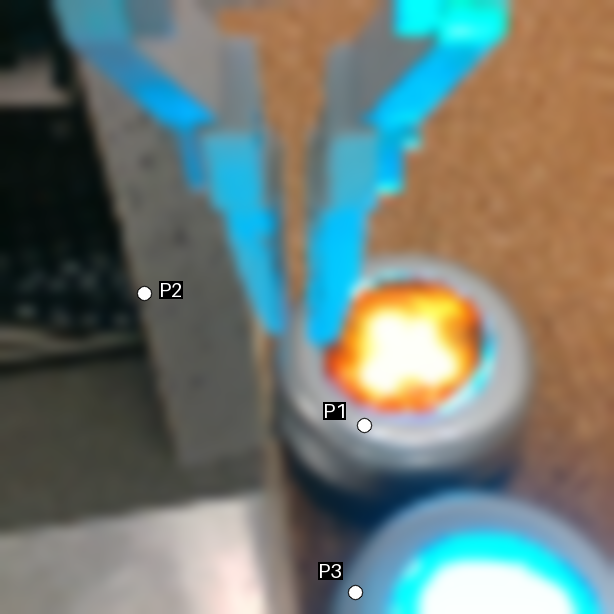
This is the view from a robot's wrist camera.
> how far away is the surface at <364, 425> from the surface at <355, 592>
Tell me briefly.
I'd say 1.6 inches.
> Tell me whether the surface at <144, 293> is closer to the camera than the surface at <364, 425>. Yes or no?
no
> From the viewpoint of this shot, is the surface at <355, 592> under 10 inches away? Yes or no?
yes
